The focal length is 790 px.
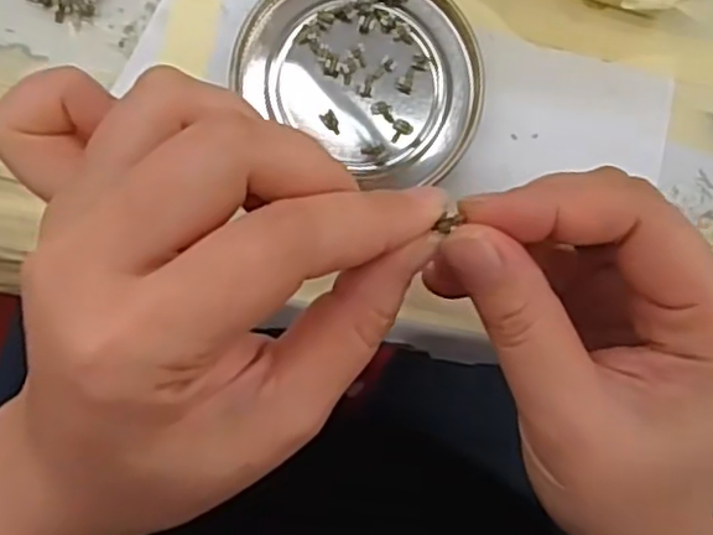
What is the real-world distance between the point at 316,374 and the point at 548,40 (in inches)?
5.69

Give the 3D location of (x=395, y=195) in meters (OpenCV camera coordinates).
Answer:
(0.010, -0.018, 0.185)

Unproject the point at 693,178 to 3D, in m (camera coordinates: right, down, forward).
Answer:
(0.121, -0.032, 0.268)

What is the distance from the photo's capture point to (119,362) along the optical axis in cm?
16.2

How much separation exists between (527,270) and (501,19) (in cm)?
11.2

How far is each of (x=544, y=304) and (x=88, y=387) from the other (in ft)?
0.332

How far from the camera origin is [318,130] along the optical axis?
0.851 feet

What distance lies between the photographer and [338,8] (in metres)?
0.257

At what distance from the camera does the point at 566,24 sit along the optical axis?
26.1 centimetres

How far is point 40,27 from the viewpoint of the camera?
0.259m

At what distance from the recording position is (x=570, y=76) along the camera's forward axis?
26.2cm

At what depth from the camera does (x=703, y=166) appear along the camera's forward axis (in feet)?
0.877

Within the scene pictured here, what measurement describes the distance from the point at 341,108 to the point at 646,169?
10.8 cm

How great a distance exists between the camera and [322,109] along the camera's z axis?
0.851 ft

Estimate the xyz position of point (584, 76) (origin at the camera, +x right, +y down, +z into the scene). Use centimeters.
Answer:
(8.0, -6.7, 26.2)

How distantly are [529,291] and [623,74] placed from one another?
11.4cm

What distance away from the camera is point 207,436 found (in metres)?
0.186
